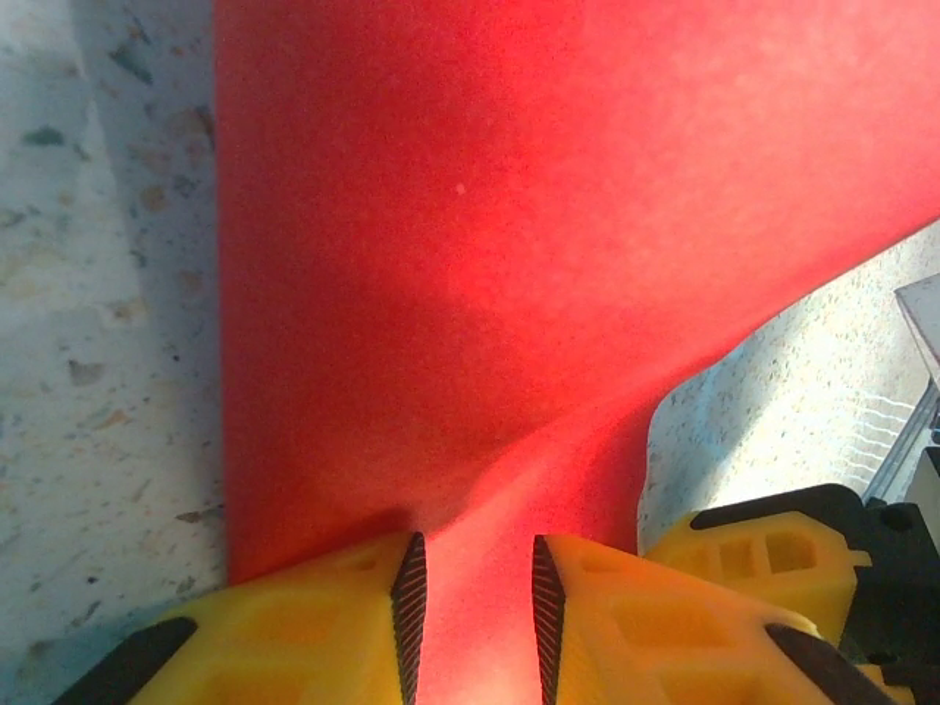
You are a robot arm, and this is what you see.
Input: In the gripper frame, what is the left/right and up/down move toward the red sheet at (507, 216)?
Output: 0.4 cm right, 5.3 cm up
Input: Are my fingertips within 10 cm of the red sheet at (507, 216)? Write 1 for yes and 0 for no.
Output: 1
